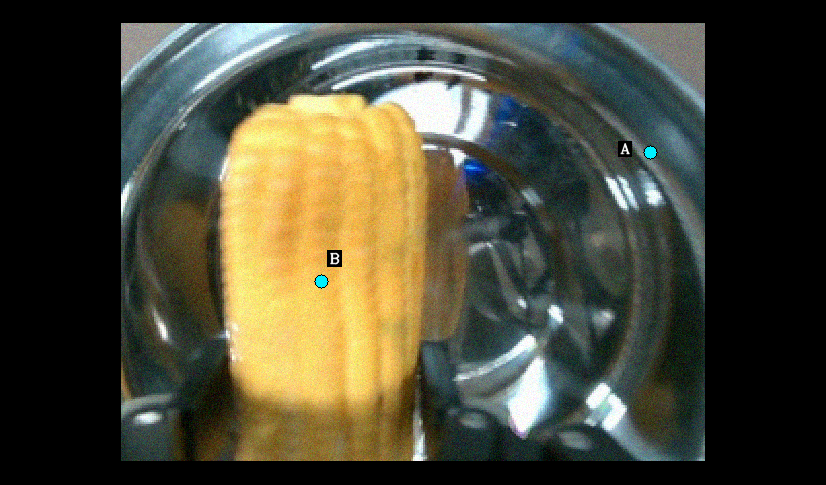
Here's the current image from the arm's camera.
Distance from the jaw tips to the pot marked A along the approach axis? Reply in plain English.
Roughly 5 mm ahead of the tips.
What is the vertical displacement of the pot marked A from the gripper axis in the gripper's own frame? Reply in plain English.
I'd say 64 mm up.
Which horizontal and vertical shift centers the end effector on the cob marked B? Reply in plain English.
That's 1 mm left and 34 mm up.
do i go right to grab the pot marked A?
yes
